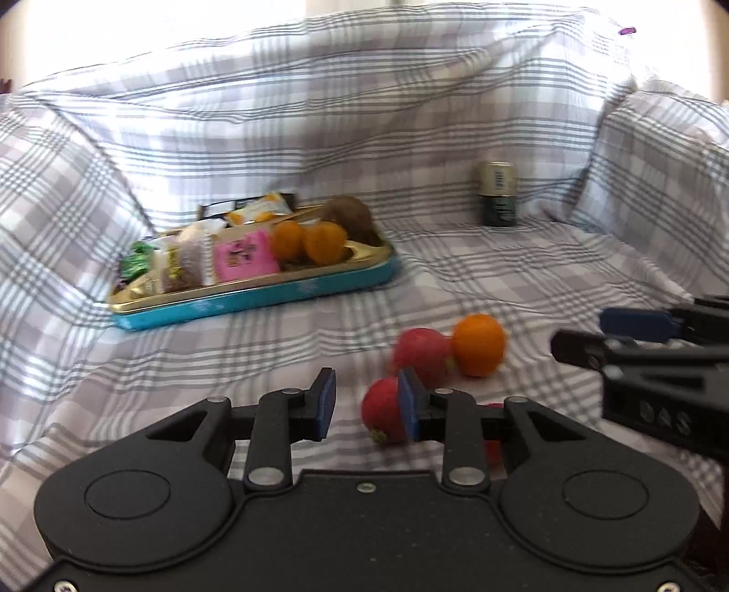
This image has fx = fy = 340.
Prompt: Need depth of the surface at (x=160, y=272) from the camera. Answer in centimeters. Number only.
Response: 27.7

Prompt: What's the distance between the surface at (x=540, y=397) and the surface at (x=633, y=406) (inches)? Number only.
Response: 4.7

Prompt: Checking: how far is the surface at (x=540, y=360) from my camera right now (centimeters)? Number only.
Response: 22.0

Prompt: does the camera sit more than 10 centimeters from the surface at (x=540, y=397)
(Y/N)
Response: Y

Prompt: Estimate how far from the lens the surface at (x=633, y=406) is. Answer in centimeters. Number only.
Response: 8.1

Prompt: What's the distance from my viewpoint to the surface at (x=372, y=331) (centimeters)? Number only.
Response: 26.0

